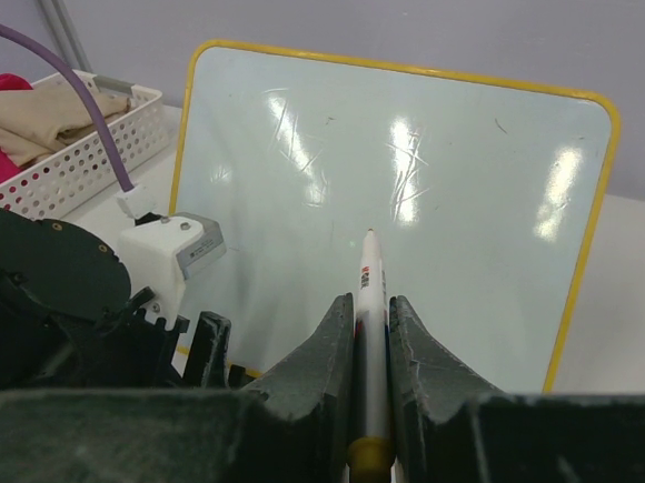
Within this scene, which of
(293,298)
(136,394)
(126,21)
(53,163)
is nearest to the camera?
(136,394)

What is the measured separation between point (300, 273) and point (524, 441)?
371 millimetres

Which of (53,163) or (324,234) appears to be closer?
(324,234)

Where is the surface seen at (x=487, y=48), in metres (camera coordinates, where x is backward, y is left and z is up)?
(-0.598, -0.212, 0.248)

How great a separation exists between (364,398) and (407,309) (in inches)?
1.37

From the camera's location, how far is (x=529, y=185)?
32.9cm

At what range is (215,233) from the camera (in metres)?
0.329

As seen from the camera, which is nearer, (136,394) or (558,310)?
(136,394)

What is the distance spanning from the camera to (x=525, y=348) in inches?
13.27

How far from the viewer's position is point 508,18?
565mm

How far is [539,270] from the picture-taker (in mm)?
330

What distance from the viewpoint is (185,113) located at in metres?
0.433

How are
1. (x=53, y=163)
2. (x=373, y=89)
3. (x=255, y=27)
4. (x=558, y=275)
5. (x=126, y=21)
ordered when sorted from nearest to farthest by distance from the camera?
(x=558, y=275) < (x=373, y=89) < (x=53, y=163) < (x=255, y=27) < (x=126, y=21)

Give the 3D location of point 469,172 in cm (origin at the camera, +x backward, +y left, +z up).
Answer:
(-34.5, -10.9, 5.1)

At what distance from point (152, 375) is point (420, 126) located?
0.818 feet

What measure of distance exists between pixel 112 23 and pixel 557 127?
30.88 inches

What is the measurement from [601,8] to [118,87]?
2.233ft

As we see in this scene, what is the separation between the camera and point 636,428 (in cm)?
3.0

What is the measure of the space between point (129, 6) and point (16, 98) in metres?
0.244

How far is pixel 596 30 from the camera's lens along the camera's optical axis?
1.735 feet

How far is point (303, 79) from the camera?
0.390 m

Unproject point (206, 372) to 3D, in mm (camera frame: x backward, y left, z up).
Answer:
(-317, 73, -85)

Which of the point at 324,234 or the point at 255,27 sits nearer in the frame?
the point at 324,234
